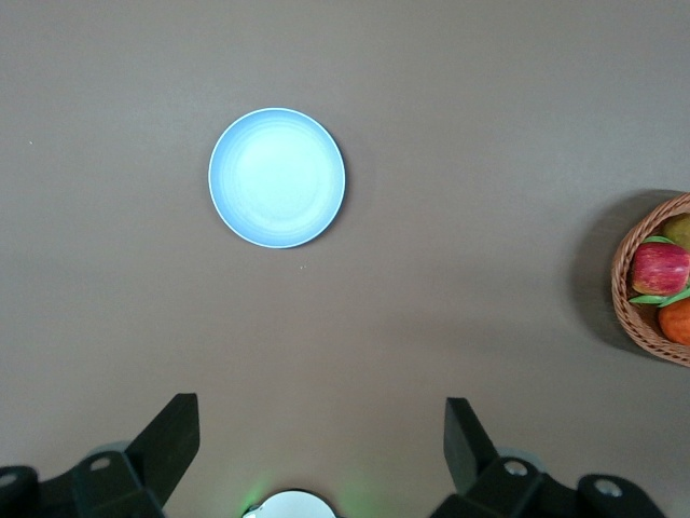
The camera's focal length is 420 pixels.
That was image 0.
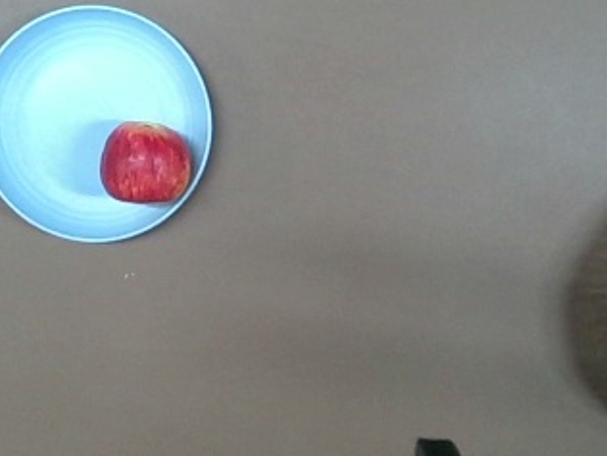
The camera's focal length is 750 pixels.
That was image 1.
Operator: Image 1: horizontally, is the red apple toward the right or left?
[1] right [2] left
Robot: 2
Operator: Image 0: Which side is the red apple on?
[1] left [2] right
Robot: 2
